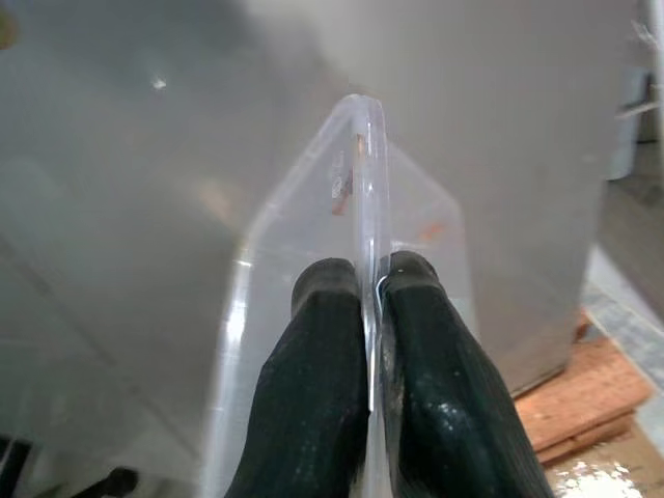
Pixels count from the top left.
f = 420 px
closest between the point at <378, 266> and the point at <616, 389> ... the point at <378, 266>
the point at <276, 217> camera depth ... 19.3 centimetres
est. distance the point at <616, 462> to the point at <276, 217> ... 71.7 centimetres
sensor-to-point at <587, 461> distance ... 64.2 centimetres
the point at <616, 462> z distance from camera ... 63.0 centimetres
depth to the point at <634, 251> ... 81.3 centimetres
the point at <285, 247> z-depth ... 19.4 centimetres
